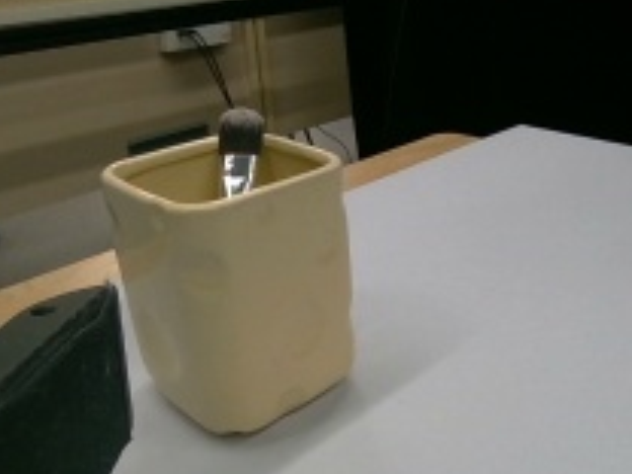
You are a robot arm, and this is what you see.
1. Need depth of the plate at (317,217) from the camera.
I'd need a view that shows the plate, and this one doesn't.
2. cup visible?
yes
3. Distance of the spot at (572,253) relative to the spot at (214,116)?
137.8 cm
